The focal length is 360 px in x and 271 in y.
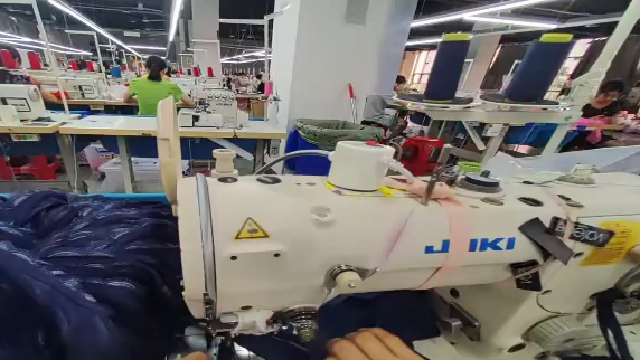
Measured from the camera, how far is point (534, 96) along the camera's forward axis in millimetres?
636

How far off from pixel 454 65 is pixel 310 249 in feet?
1.57

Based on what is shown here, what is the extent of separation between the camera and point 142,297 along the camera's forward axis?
304mm

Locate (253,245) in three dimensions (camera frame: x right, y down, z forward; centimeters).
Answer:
(-4.0, 5.1, 20.1)

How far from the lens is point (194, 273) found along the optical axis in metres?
0.19

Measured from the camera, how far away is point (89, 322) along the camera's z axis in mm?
209

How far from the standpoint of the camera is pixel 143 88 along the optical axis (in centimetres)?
268.8

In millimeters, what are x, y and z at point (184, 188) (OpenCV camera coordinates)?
(-85, 7, 215)

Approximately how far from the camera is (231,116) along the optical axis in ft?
6.42

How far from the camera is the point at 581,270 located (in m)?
0.30

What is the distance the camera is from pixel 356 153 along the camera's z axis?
0.26m

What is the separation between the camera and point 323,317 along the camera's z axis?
37.3 cm

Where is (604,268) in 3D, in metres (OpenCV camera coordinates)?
(0.226, 0.097, 0.311)
